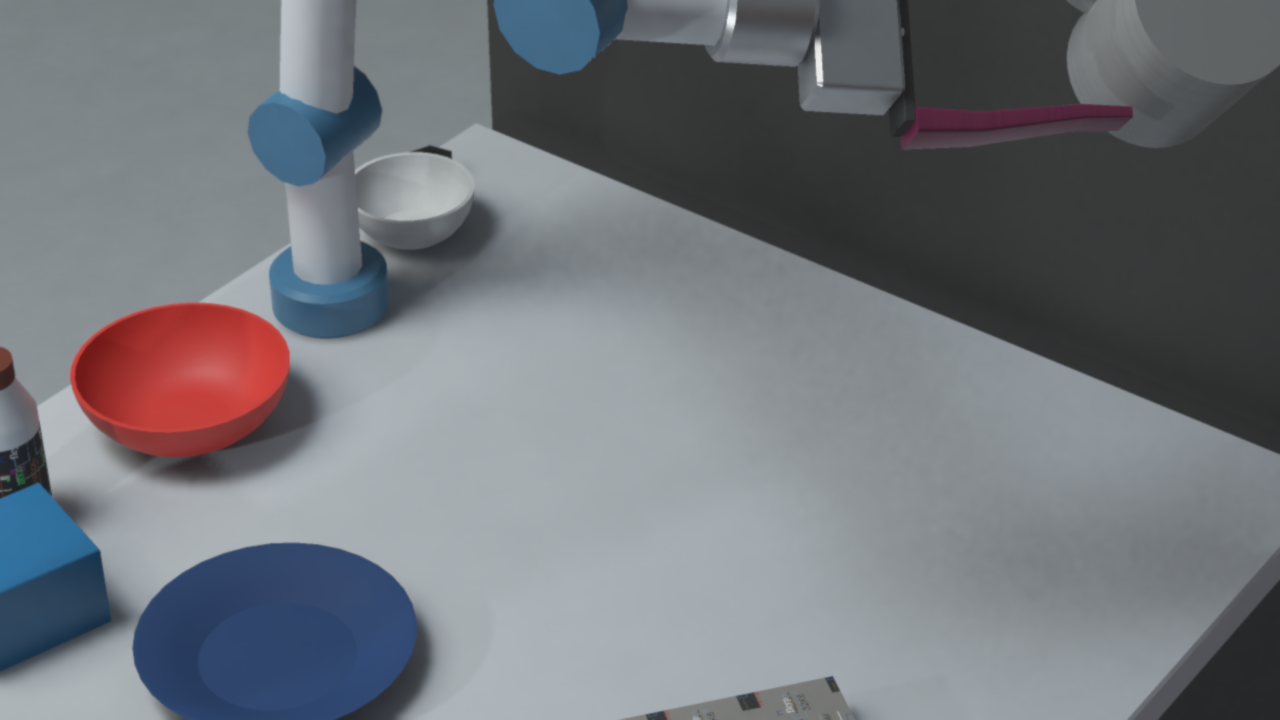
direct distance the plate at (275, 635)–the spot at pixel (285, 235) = 1.8 metres.
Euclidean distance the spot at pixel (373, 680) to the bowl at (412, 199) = 0.5 metres.
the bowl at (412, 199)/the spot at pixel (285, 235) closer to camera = The bowl at (412, 199).
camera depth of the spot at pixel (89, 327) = 3.2 metres.
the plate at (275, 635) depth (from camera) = 1.6 metres.
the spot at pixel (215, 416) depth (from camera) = 1.7 metres.
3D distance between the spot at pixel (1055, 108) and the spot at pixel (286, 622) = 0.5 metres.
